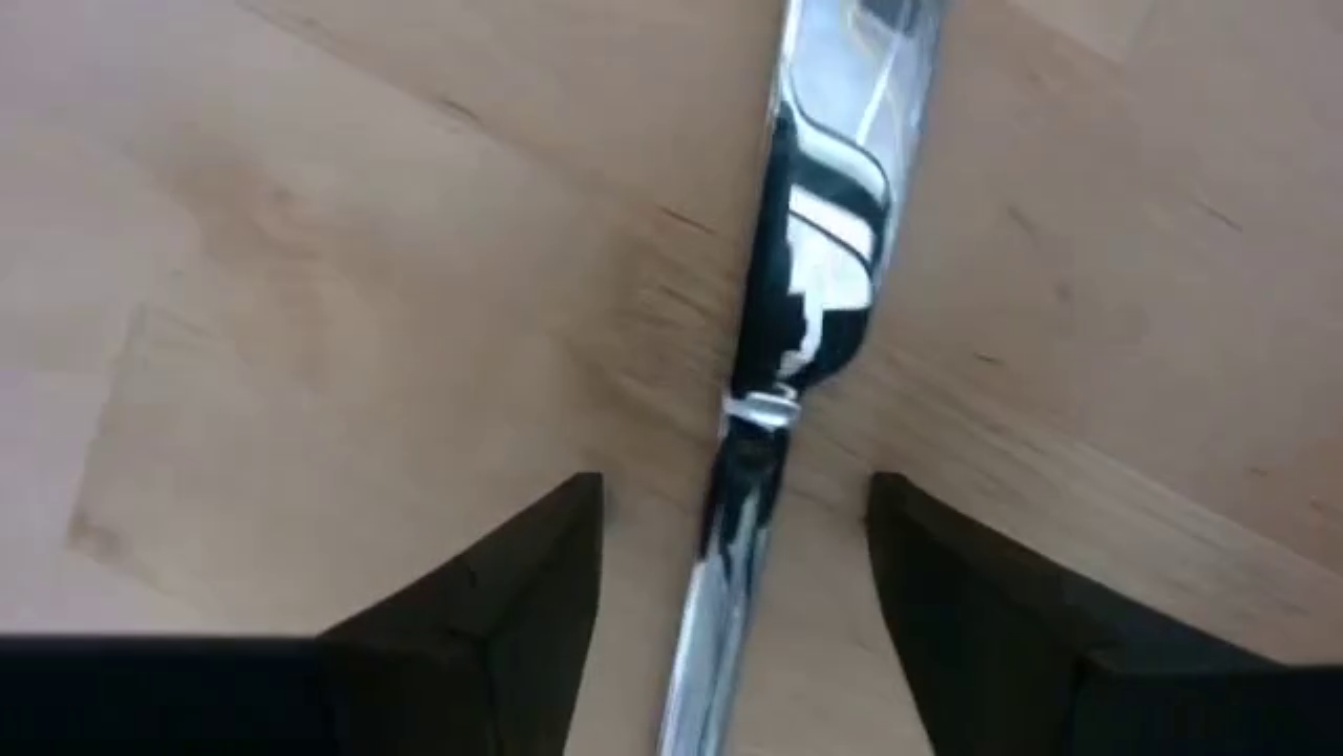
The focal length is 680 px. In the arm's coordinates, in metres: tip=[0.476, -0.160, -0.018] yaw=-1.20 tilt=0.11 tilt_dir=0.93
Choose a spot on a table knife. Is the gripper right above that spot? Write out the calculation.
Table knife: at (787, 421)
Where the gripper would land: (738, 495)
Gap right in the image: about 0.005 m
Gap up in the image: about 0.018 m
Image right, in the arm's axes = (cos(yaw), sin(yaw)) = (cos(-1.20), sin(-1.20)) = (0.362, -0.932)
Image up, in the arm's axes = (-sin(yaw), cos(yaw)) = (0.932, 0.362)
Move = gap right * image right + gap up * image up = 0.005 * (0.362, -0.932) + 0.018 * (0.932, 0.362) = (0.019, 0.002) m
Goal = tip + move = (0.476, -0.160) + (0.019, 0.002) = (0.495, -0.158) m
Distance to move = sqrt(0.019^2 + 0.002^2) = 0.019 m
Lined up (within 0.02 m)? 0.019 < 0.02, so yes
